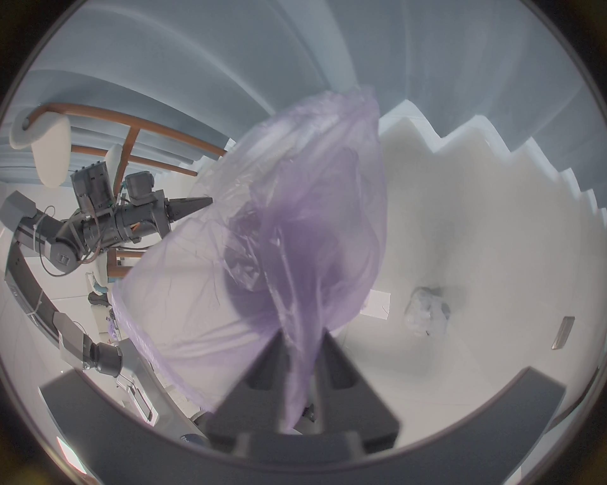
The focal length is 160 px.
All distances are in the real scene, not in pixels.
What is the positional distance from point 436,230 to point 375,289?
0.20m

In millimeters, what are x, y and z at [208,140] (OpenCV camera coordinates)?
(-345, -384, 499)

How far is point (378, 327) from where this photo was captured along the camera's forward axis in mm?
372

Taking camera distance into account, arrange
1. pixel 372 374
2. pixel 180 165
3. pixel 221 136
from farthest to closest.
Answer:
pixel 180 165, pixel 221 136, pixel 372 374

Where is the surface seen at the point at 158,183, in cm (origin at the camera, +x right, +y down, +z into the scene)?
(-110.8, -46.5, 98.0)

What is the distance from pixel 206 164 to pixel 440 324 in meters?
1.02

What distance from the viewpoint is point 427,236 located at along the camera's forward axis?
32.1 cm

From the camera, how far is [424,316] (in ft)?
0.93

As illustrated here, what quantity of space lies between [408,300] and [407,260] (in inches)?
3.80

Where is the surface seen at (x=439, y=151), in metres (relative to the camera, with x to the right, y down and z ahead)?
(0.337, -0.225, 0.293)

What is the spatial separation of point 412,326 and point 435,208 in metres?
0.27

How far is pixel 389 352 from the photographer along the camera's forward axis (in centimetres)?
35.4

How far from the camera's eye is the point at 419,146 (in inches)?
12.41

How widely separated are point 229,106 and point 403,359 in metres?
0.83

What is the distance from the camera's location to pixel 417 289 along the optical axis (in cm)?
33.2

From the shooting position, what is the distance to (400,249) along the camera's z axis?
0.35 m

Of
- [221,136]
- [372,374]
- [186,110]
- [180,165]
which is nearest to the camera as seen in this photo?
[186,110]

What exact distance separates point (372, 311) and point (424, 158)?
40.4 cm

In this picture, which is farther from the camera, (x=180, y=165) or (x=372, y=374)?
(x=180, y=165)

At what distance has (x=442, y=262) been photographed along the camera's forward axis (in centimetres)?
30.5

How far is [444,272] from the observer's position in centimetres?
30.2

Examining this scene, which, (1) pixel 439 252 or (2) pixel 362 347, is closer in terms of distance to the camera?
(1) pixel 439 252

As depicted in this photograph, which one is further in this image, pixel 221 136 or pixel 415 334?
pixel 221 136
